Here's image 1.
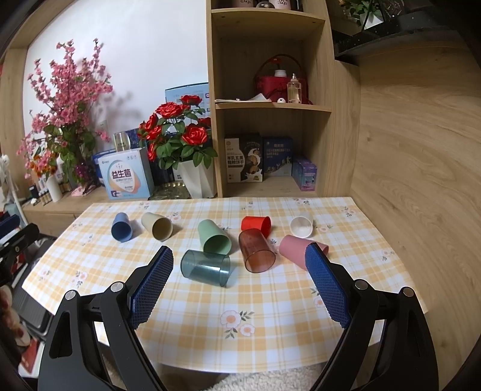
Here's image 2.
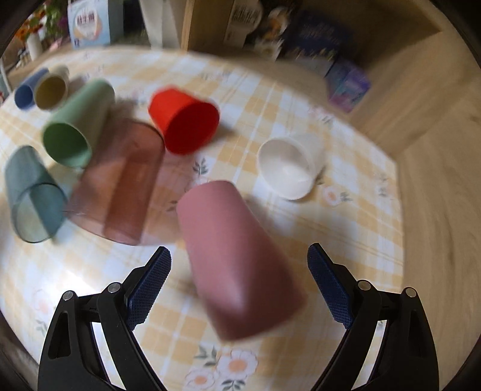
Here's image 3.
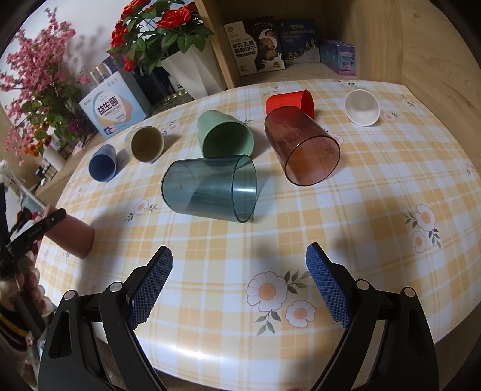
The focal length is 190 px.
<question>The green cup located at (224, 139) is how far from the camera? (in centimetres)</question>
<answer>The estimated depth of the green cup located at (224, 139) from the camera is 26.8 cm.</answer>
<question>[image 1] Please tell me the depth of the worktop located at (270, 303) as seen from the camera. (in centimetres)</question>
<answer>The worktop located at (270, 303) lies at roughly 31.9 cm from the camera.</answer>
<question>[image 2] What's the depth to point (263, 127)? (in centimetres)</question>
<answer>Looking through the camera, point (263, 127) is about 23.9 cm away.</answer>
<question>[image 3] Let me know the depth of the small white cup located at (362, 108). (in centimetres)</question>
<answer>Measured from the camera, the small white cup located at (362, 108) is 24.2 cm away.</answer>
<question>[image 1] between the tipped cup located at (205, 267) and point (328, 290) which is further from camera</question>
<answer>Of the pair the tipped cup located at (205, 267) and point (328, 290), the one farther out is the tipped cup located at (205, 267).</answer>
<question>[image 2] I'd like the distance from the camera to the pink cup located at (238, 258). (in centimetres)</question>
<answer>The pink cup located at (238, 258) sits 9.8 cm from the camera.</answer>
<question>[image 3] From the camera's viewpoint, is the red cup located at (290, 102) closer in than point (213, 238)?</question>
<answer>No.</answer>
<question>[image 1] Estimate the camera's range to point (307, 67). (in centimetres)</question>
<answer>Relative to the camera, point (307, 67) sits at a depth of 65.9 cm.</answer>
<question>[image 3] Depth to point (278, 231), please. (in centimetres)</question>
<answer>From where the picture was taken, point (278, 231) is about 18.8 cm away.</answer>
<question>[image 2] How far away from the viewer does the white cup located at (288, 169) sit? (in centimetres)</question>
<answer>Looking through the camera, the white cup located at (288, 169) is about 20.2 cm away.</answer>
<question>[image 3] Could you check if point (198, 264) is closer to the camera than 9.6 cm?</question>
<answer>No.</answer>
